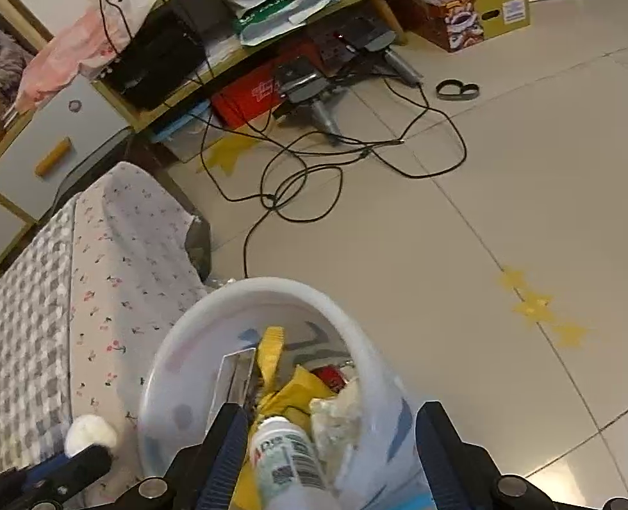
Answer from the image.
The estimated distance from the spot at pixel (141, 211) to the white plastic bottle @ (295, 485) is 46.3 cm.
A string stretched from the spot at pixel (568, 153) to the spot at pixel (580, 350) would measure 34.6 cm.
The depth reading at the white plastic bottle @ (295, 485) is 15.5 cm.
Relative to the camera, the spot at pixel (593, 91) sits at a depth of 60.6 cm.
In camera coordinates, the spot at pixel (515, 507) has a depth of 6.1 cm.
